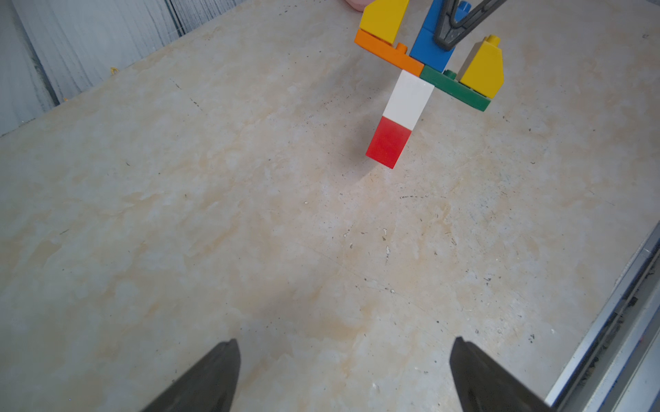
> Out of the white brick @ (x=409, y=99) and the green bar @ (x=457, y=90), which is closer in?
the green bar
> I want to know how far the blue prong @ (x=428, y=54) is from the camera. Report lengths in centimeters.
18 cm
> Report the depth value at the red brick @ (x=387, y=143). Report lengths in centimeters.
24 cm
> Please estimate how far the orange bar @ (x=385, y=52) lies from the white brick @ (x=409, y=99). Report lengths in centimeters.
5 cm
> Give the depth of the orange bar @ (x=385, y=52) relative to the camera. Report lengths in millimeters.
176 mm
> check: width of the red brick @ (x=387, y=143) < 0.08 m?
yes
